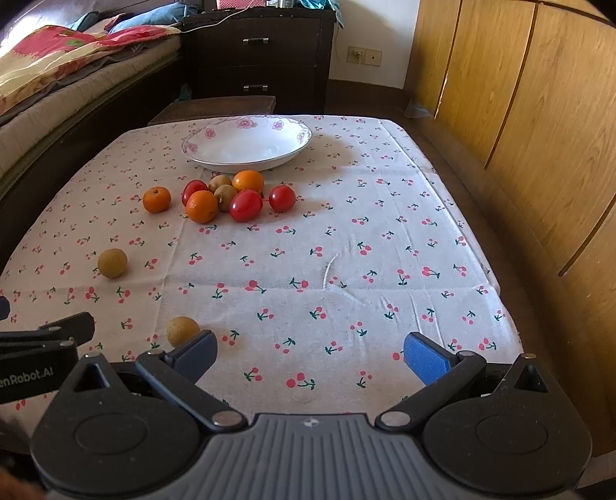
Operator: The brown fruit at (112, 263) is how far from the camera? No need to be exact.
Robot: 0.22 metres
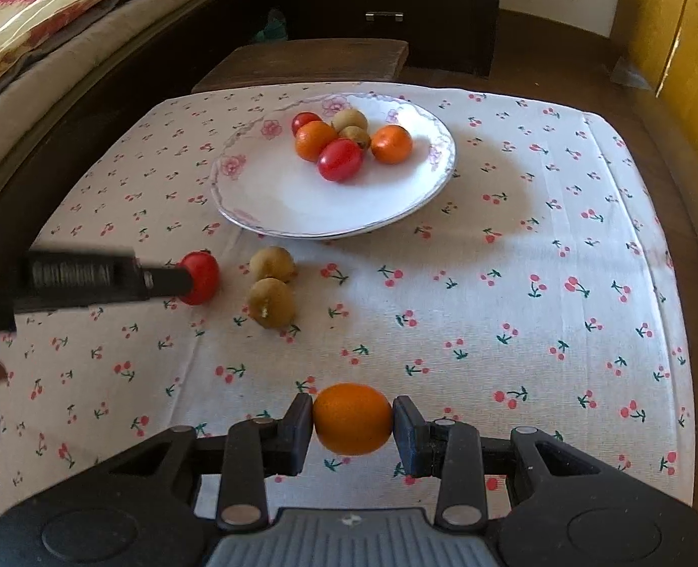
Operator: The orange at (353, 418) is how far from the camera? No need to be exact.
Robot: 0.12 metres
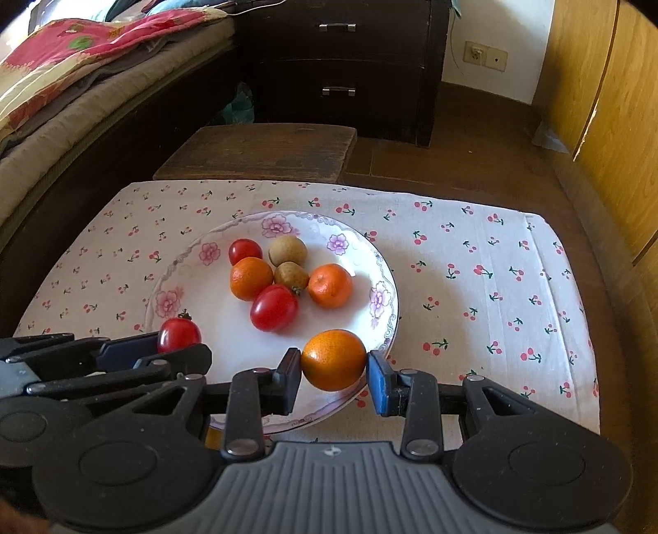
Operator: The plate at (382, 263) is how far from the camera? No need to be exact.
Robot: 0.22 metres
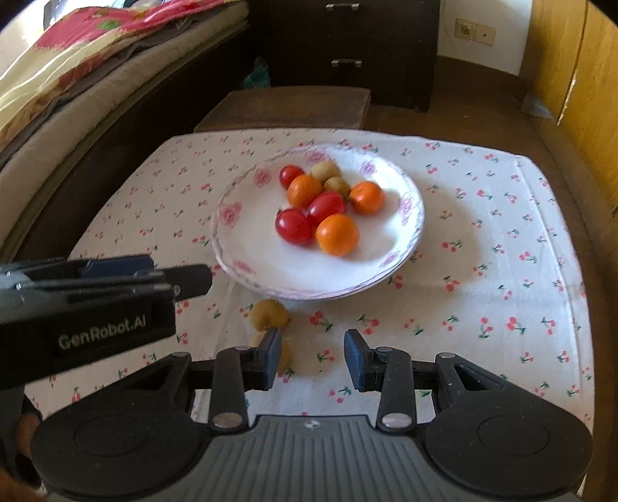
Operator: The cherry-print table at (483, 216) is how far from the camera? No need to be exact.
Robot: 0.25 metres
